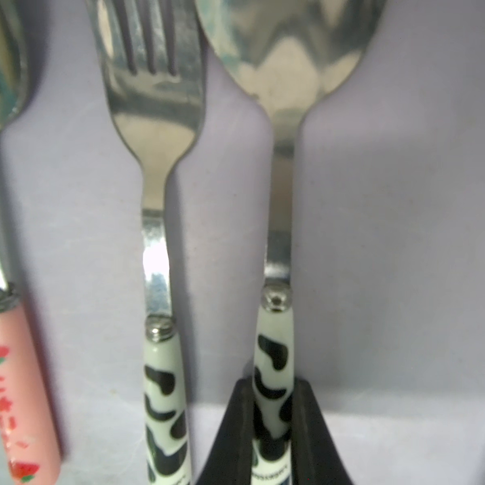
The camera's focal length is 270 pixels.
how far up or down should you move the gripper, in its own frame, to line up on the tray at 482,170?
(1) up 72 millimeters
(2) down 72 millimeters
(1)
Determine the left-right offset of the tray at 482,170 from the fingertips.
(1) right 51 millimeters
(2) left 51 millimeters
(1)
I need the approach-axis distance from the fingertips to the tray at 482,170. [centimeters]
0.6 centimeters
